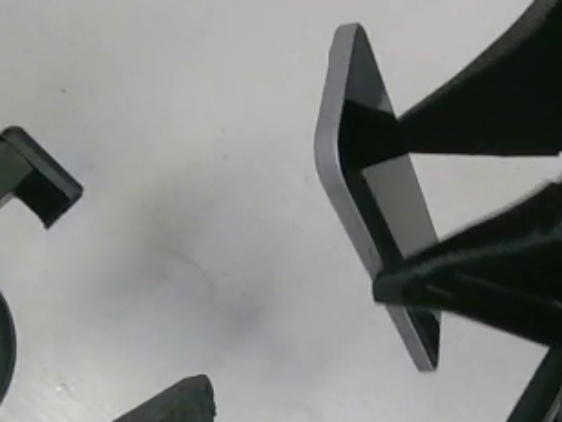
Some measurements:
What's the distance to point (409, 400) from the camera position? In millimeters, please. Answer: Approx. 447mm.
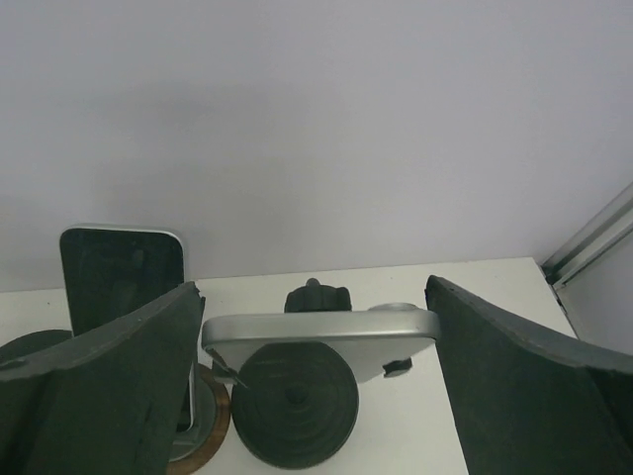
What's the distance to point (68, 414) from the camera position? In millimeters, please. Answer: Approx. 69mm.
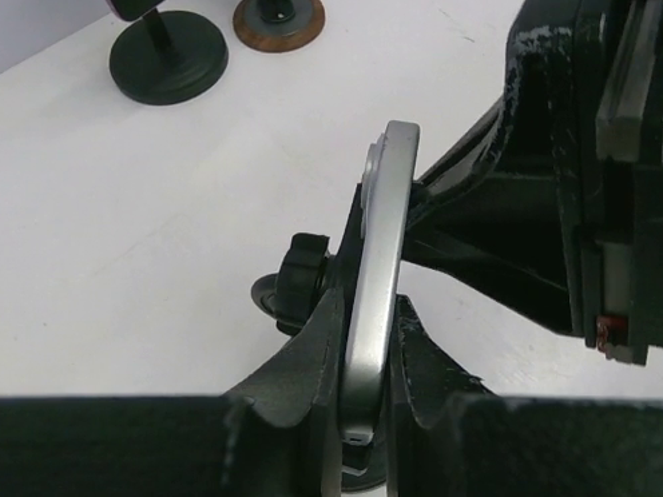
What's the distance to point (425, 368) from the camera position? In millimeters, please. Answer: Approx. 90mm.
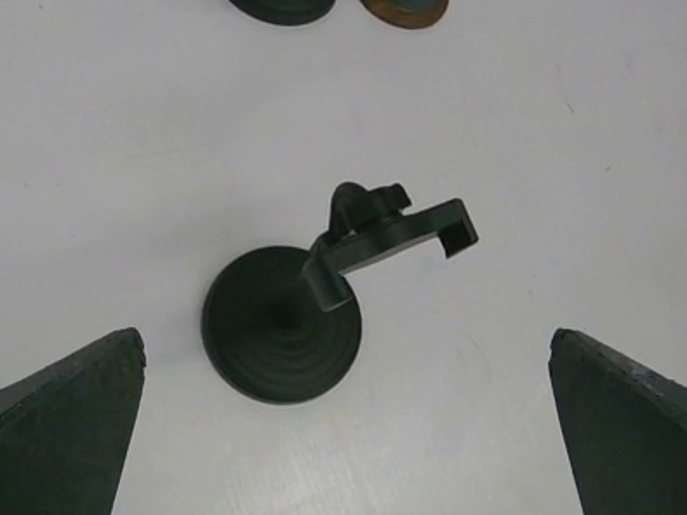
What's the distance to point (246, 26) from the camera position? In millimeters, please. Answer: Approx. 568mm.
